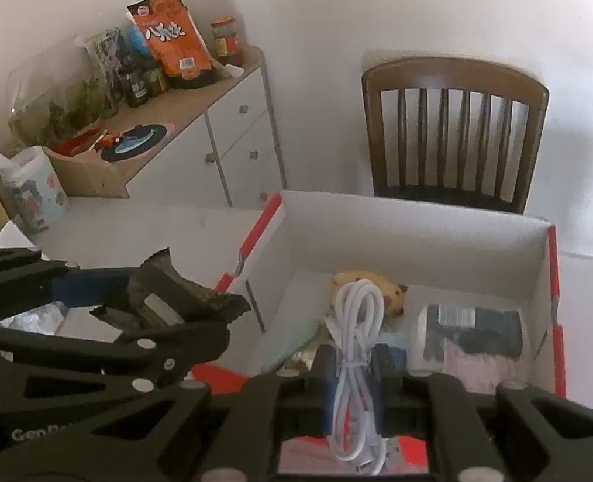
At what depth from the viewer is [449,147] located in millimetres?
1083

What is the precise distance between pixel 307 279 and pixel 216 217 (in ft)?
0.654

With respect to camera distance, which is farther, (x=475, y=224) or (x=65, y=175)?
(x=65, y=175)

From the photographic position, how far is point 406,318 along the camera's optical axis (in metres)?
0.434

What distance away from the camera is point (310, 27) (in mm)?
1029

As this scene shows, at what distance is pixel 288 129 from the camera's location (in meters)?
1.266

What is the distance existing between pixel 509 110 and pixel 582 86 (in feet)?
0.687

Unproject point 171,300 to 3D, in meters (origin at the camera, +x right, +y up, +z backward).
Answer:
(-0.056, -0.026, -0.187)

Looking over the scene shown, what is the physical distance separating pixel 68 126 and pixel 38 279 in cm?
81.1

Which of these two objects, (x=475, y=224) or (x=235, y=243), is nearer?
(x=475, y=224)

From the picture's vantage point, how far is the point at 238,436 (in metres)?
0.068

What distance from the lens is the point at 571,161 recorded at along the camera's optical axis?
99.0cm

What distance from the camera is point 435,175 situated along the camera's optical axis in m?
1.142

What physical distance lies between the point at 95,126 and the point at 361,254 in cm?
72.9

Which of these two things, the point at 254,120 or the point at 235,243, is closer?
the point at 235,243

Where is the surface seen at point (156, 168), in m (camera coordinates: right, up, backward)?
(-0.269, 0.137, -0.794)

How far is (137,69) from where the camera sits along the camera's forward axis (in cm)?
96.6

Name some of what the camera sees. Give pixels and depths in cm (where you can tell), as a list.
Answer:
- cable (358, 362)
- red box (554, 286): 30.3 cm
